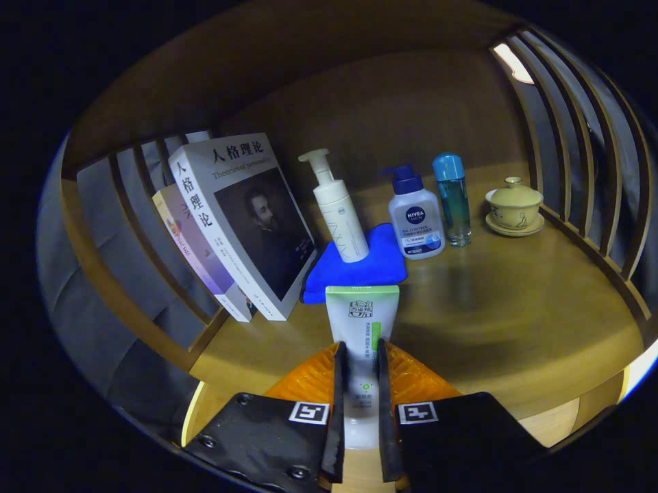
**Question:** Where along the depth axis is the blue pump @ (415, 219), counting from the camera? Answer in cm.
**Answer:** 24.6 centimeters.

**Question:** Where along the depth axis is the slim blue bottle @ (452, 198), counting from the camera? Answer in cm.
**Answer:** 23.6 centimeters.

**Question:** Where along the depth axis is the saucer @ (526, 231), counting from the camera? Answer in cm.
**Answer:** 20.7 centimeters.

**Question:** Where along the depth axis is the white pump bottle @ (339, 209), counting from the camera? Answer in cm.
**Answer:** 28.0 centimeters.

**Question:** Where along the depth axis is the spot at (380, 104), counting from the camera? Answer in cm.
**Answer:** 27.6 centimeters.

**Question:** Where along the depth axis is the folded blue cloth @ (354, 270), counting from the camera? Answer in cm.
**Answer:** 27.0 centimeters.

